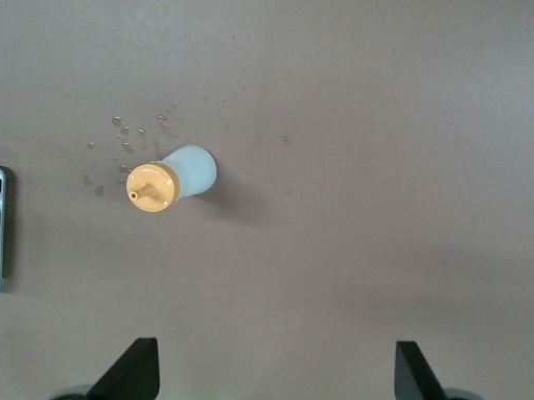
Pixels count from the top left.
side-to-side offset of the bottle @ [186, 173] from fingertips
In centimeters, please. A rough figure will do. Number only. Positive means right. -13
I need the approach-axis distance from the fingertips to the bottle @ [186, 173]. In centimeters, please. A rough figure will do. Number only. 33
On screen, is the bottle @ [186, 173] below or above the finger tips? above
